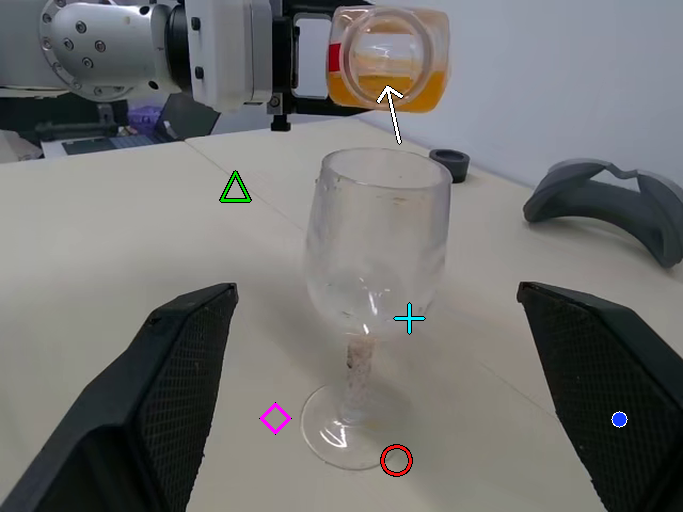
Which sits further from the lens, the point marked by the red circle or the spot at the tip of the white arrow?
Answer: the point marked by the red circle
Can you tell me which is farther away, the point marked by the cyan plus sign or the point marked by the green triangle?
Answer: the point marked by the green triangle
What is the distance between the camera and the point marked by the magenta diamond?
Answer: 27.0 cm
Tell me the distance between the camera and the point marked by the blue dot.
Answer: 6.7 cm
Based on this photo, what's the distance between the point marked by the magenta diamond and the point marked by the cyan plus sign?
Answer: 12.5 cm
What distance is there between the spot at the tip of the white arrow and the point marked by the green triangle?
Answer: 42.6 cm
